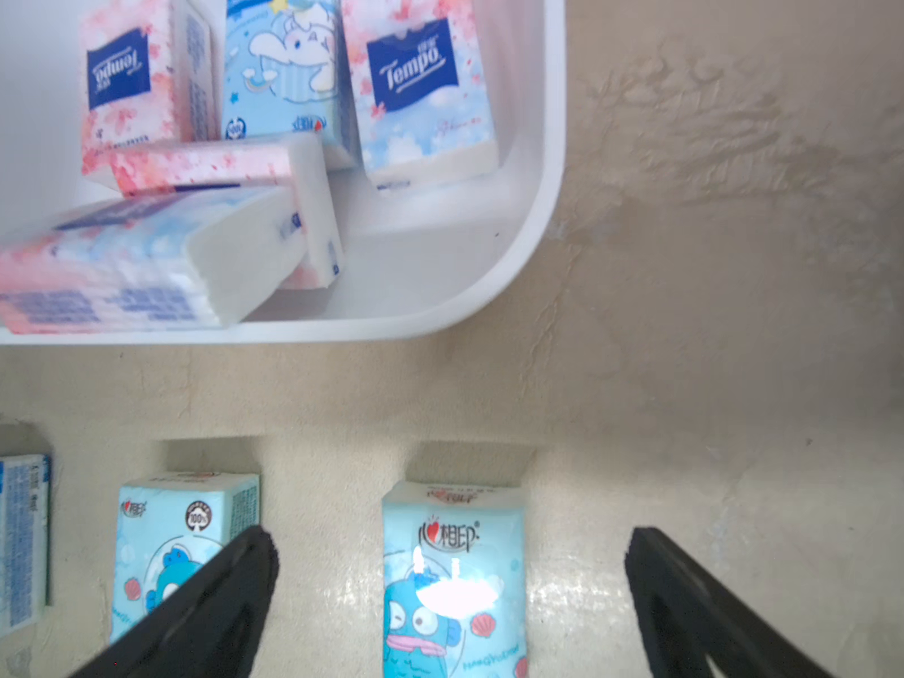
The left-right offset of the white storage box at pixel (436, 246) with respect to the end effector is 0.8 cm to the left.
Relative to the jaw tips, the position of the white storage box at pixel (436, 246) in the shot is higher.
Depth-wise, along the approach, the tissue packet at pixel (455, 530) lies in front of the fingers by 3.0 cm.
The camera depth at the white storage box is 17.1 cm.
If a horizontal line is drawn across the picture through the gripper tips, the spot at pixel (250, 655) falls below it.
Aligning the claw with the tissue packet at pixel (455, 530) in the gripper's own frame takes 0.1 cm to the right and 3.1 cm down.
